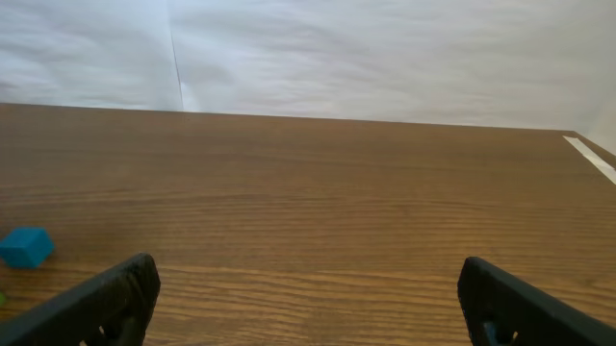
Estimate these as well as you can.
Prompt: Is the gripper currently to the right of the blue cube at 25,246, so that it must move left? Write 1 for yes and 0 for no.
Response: 1

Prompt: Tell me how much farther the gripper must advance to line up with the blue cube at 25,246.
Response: about 14.5 cm

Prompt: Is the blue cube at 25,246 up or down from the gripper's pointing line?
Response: down

